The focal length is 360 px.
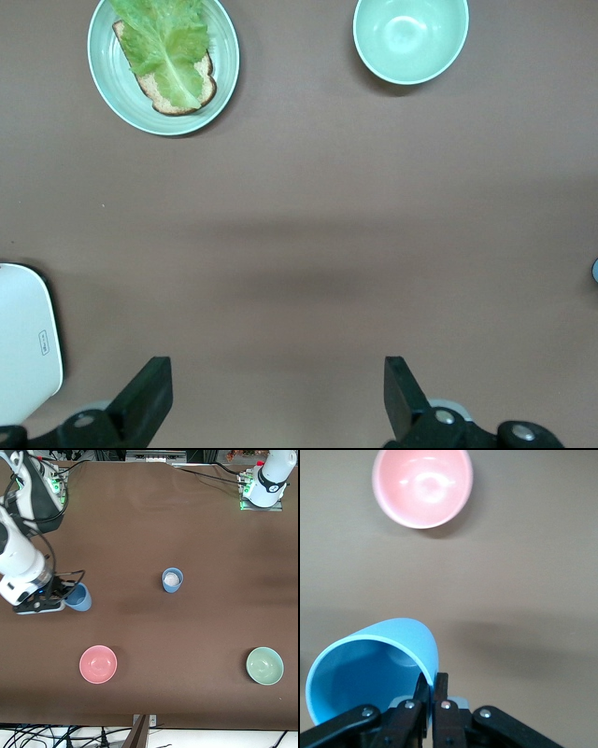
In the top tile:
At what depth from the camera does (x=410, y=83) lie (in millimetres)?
441

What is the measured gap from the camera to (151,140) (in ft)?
1.686

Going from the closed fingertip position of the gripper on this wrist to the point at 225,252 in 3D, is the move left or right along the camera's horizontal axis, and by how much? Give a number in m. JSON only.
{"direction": "left", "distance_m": 0.105}

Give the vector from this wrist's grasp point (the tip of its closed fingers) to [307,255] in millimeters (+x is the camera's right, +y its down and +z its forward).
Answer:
(18, -21, 380)

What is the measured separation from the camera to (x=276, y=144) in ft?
1.674

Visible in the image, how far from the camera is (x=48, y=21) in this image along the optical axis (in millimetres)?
484

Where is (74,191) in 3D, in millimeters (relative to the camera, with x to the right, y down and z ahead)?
(-337, -54, 534)

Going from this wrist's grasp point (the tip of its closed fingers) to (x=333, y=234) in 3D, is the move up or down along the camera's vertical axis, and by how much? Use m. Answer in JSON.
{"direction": "up", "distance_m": 0.052}

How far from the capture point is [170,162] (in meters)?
0.520

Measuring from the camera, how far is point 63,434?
99mm

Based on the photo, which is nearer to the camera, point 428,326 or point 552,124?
point 552,124

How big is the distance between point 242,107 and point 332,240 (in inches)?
9.00

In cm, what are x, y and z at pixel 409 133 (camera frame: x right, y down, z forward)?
(14.9, -13.2, 50.1)

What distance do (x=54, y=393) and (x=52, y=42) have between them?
0.538 metres

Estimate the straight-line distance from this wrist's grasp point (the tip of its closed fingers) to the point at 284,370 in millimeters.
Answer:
457

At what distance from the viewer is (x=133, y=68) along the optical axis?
1.530 feet

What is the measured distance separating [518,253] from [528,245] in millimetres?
18

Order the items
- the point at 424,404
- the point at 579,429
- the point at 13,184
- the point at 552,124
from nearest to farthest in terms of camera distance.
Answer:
the point at 424,404 → the point at 552,124 → the point at 13,184 → the point at 579,429

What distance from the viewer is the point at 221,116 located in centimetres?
50.4

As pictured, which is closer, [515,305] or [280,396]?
[515,305]

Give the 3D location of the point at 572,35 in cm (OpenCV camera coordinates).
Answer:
(35.2, -25.1, 46.8)

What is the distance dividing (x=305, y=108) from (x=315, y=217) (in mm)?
154

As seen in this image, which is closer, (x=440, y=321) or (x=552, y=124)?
(x=552, y=124)

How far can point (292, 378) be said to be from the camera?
0.592 metres

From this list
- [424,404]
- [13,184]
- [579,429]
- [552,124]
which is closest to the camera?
[424,404]

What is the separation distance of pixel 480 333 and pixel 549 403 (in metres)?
0.175

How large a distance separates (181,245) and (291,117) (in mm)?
251
